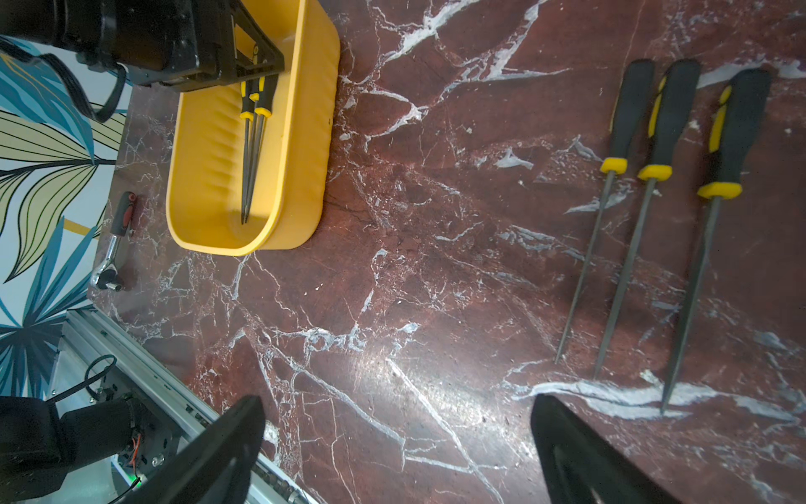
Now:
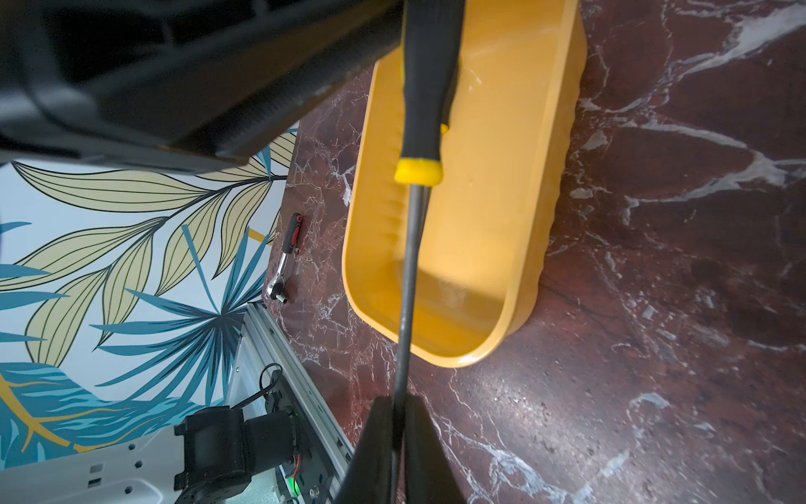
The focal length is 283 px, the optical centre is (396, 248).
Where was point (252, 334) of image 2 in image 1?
[75, 342]
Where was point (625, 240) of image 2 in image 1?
[366, 161]
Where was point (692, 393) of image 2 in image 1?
[396, 241]
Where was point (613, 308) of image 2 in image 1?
[362, 205]
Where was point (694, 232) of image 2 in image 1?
[392, 150]
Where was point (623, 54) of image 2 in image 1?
[360, 49]
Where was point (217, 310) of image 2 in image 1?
[15, 322]
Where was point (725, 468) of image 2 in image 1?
[409, 275]
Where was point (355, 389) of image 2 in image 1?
[199, 343]
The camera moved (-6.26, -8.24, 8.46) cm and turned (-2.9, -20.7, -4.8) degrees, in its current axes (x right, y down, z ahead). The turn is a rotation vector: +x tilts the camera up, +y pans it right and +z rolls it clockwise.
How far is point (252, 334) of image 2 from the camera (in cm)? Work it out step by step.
In image 1: (75, 342)
Lens distortion: small
Without the rotation = (75, 342) rotated by (2.9, 20.7, 4.8) degrees = (244, 288)
Disparity in y = 288 - 334 = -46 px
Pixels from centre = 288 - 248 = 40 px
Depth = (focal length * move down - pixels from centre * move ahead) / disparity = (283 * (-8.24) - 40 * 8.46) / (-46) = (-2331.92 - 338.4) / (-46) = -2670.32 / (-46) = 58.1 cm
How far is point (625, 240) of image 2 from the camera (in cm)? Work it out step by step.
In image 1: (366, 161)
Lens distortion: small
Without the rotation = (366, 161) rotated by (2.9, 20.7, 4.8) degrees = (479, 144)
Disparity in x = 479 - 625 = -146 px
Pixels from centre = 479 - 396 = 83 px
Depth = (focal length * move right - pixels from centre * move ahead) / disparity = (283 * (-6.26) - 83 * 8.46) / (-146) = (-1771.58 - 702.18) / (-146) = -2473.76 / (-146) = 16.9 cm
